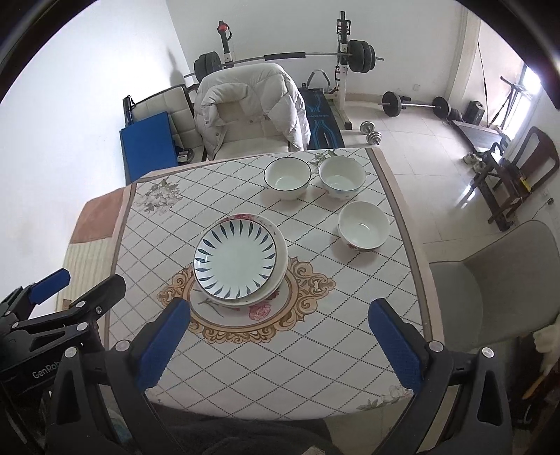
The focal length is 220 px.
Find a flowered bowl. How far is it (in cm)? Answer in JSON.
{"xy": [342, 176], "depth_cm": 53.1}
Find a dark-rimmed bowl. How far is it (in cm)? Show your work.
Position in the image: (287, 176)
Opposite edges: (274, 190), (304, 161)
Span in the image = sqrt((304 - 274)^2 + (190 - 161)^2) = 42 px
True span: about 10.6 cm
Depth = focal length * true span / span in the image = 220 * 10.6 / 42 = 55.5 cm
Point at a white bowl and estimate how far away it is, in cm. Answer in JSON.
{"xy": [363, 225], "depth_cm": 47.0}
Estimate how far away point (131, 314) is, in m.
0.436
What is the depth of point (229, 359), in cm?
37.8
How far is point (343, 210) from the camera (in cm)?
43.9
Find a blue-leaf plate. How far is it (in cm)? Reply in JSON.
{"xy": [240, 259], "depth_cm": 45.4}
